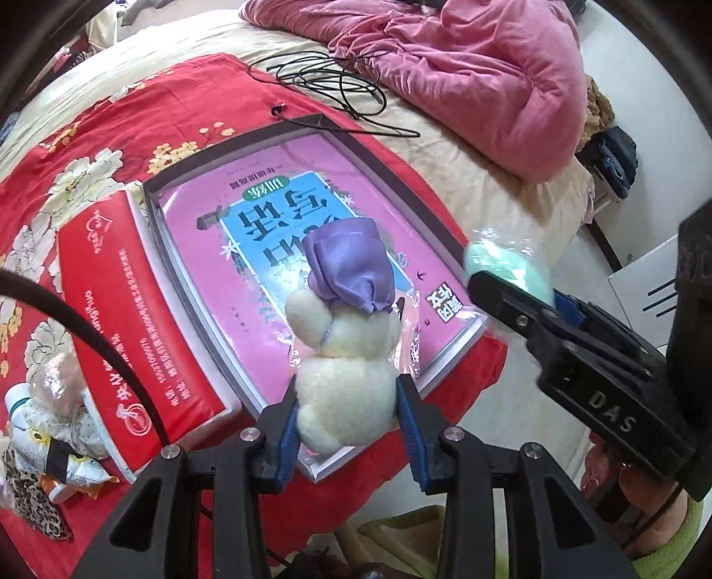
**Question:** What's the depth of the pink quilt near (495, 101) in this frame? (in mm)
**Answer:** 283 millimeters

**Question:** What's the depth of the red floral cloth in this frame? (in mm)
**Answer:** 287 millimeters

**Question:** What's the depth of the cream plush toy in this frame? (in mm)
**Answer:** 109 millimeters

